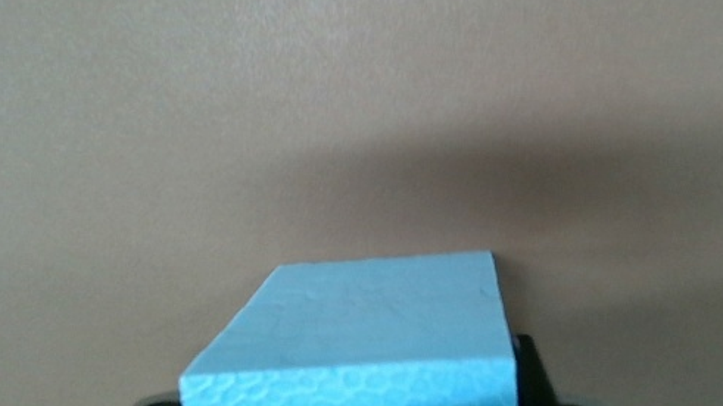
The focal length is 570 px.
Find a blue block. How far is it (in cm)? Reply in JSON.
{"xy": [360, 380], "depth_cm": 10.3}
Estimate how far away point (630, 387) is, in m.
0.16
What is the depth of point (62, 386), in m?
0.17
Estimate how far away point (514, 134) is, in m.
0.15
